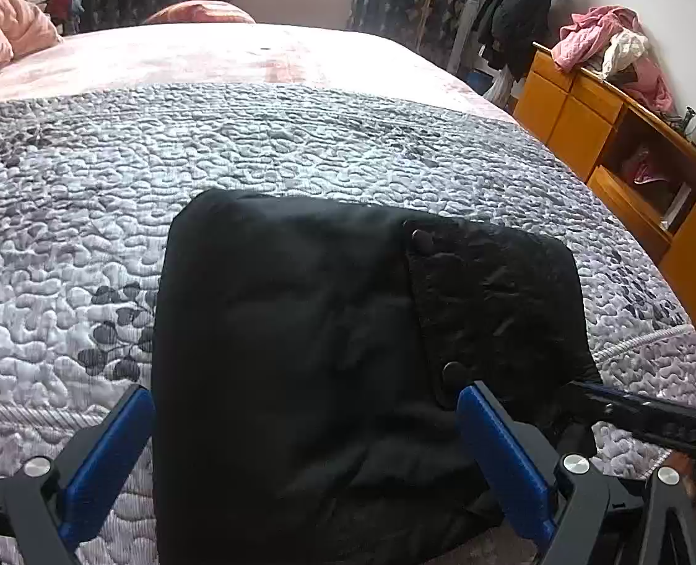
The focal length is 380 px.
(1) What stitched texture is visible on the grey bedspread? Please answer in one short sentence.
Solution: The bedspread has a quilted texture of winding, wavy lines.
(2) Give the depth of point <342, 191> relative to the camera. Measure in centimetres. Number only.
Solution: 43.9
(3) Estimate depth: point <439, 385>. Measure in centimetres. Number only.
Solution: 20.4
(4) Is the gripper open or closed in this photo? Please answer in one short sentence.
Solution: The gripper is open.
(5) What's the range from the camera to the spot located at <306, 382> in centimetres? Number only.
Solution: 18.4
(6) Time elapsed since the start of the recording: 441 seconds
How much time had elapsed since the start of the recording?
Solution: 441 seconds
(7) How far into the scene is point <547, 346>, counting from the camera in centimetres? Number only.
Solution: 23.6
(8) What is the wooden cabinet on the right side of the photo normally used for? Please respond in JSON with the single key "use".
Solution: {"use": "storing household items"}
